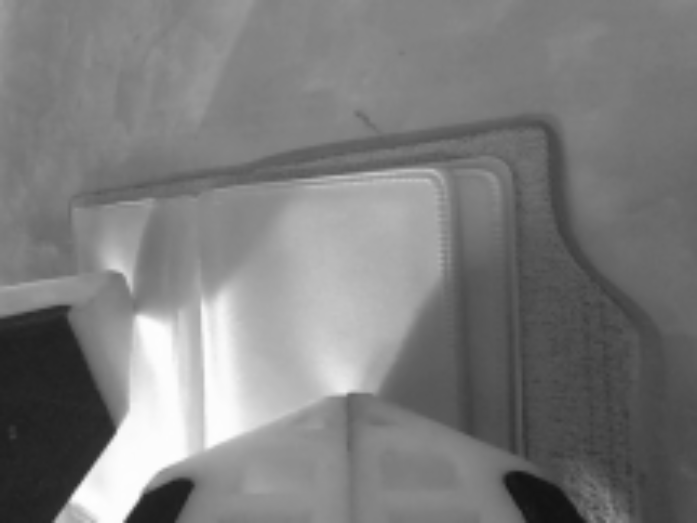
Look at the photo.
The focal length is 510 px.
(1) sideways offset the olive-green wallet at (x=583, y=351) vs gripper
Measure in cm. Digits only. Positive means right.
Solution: 3.6
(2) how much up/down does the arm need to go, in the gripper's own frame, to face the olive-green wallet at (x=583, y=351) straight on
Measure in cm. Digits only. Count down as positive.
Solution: -2.1
